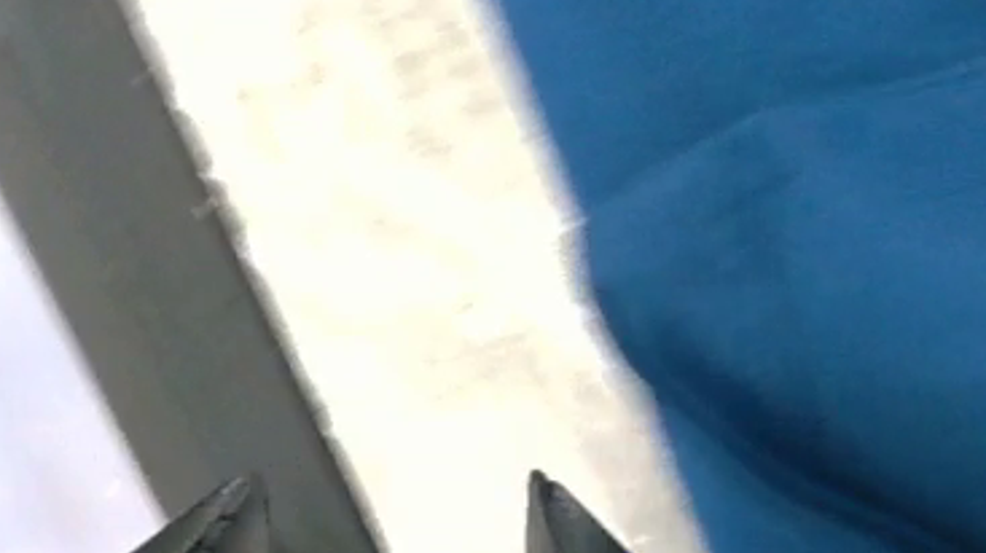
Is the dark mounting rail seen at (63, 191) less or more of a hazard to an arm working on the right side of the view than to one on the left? less
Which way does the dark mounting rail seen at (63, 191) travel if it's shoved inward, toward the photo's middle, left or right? right
